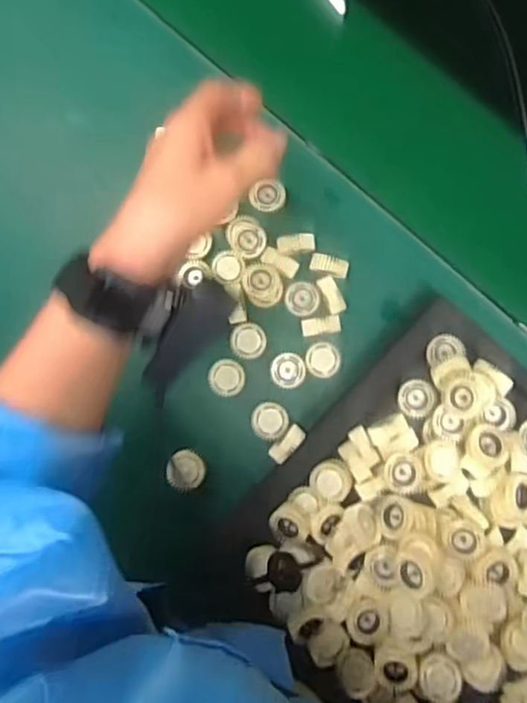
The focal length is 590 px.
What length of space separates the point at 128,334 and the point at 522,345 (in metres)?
0.32

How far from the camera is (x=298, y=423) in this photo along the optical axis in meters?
0.48

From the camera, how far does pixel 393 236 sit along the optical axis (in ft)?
1.55

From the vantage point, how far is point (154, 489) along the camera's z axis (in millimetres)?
517

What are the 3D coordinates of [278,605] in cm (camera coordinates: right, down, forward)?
(1.3, 18.5, 47.1)

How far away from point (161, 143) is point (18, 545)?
19.3 cm

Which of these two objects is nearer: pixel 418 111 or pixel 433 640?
pixel 433 640

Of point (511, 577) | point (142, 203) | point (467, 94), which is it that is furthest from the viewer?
point (467, 94)

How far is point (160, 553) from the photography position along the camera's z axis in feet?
1.69

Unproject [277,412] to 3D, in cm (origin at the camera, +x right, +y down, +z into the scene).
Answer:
(1.2, 4.5, 47.6)

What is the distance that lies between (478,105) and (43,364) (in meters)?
0.42

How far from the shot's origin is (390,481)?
1.452ft

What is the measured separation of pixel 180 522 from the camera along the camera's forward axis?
52.3 centimetres

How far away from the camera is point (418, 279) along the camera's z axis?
47.4 cm

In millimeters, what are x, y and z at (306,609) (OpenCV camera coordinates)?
(33, 187, 467)

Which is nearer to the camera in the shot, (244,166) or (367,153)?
(244,166)

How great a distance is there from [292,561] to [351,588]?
0.160 ft

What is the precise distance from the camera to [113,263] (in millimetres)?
285

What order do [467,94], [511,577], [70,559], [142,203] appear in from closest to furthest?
[70,559], [142,203], [511,577], [467,94]

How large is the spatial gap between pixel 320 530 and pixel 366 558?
3.8cm

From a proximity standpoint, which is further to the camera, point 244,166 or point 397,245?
point 397,245

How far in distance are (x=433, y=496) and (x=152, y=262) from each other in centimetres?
28.9

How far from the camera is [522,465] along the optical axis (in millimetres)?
444
